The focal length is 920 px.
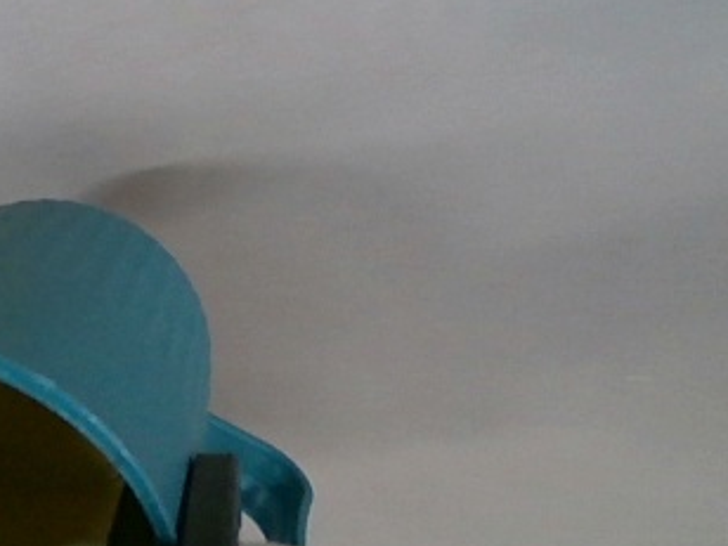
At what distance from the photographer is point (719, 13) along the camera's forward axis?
251mm

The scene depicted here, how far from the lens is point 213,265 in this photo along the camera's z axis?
0.845 feet

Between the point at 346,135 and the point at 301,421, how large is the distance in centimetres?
8.5

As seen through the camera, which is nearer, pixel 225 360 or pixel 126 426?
pixel 126 426

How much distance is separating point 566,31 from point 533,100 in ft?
0.07

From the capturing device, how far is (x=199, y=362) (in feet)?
0.61

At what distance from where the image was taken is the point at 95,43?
0.24 metres

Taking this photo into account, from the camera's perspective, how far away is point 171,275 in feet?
0.64

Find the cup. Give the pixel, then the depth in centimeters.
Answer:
(50,308), 14.7 centimeters

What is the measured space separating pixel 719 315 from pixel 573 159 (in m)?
0.06

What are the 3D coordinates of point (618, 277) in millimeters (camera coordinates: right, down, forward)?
(70, 0, 270)

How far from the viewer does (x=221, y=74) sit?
0.795 ft

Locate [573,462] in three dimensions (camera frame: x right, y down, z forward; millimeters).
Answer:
(60, 54, 286)

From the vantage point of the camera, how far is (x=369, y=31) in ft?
0.80

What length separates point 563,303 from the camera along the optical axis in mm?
271

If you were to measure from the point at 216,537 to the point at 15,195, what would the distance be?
5.82 inches

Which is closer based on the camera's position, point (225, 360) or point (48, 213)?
point (48, 213)

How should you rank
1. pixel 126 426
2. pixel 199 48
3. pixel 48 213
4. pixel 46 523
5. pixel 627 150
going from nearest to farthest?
pixel 126 426 < pixel 48 213 < pixel 46 523 < pixel 199 48 < pixel 627 150
